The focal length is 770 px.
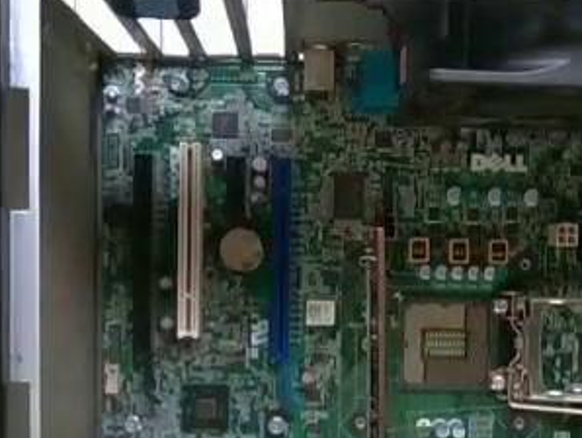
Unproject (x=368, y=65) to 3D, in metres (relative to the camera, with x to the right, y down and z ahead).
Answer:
(0.032, -0.063, 0.324)

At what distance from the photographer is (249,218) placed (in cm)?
35.4

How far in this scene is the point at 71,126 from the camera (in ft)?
1.05

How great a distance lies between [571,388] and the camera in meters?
0.34

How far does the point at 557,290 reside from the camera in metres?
0.35

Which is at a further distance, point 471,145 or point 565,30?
point 471,145

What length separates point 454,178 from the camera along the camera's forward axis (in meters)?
0.35

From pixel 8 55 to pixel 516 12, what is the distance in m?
0.14

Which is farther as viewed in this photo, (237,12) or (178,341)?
(178,341)

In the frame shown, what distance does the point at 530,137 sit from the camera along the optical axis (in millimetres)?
356

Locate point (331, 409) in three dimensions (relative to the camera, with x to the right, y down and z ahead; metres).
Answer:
(0.019, 0.089, 0.354)

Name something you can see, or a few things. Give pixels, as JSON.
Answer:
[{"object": "ram", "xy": [374, 368]}]

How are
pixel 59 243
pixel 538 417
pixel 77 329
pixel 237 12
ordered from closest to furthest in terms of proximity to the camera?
pixel 237 12 < pixel 59 243 < pixel 77 329 < pixel 538 417

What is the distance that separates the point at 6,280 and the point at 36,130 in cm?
4.0

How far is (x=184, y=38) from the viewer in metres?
0.32

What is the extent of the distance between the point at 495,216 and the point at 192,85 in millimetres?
151

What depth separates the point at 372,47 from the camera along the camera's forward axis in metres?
0.32

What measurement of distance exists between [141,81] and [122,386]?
5.47 inches
